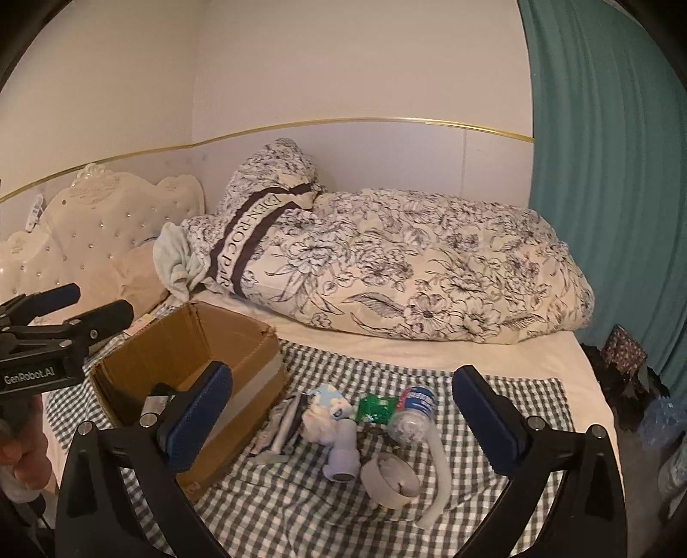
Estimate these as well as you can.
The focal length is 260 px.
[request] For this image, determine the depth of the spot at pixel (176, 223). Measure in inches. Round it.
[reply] 56 in.
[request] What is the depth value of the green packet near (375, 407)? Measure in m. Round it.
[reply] 0.41 m.
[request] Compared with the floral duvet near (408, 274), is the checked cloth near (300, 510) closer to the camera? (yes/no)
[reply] Yes.
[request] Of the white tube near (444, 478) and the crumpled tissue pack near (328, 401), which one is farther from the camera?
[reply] The crumpled tissue pack.
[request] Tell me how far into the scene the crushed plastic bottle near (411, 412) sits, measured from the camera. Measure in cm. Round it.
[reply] 35 cm.
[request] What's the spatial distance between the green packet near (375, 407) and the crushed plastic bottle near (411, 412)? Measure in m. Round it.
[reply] 0.08 m.
